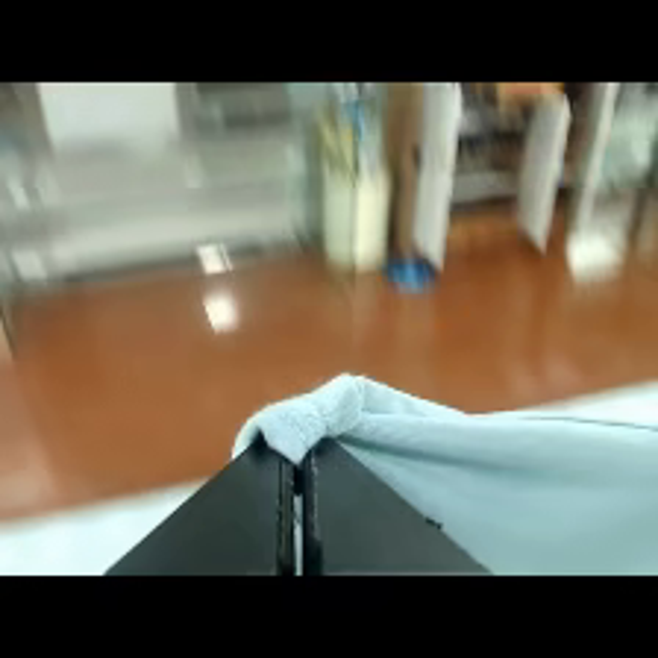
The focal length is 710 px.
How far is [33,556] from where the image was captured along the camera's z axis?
0.873 metres
